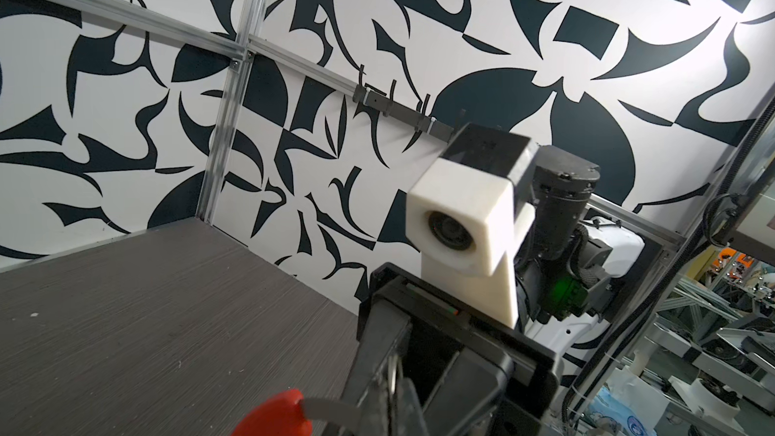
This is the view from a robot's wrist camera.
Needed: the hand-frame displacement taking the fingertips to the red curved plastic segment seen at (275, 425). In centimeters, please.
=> left by 3.8 centimeters, down by 2.4 centimeters, forward by 1.0 centimeters
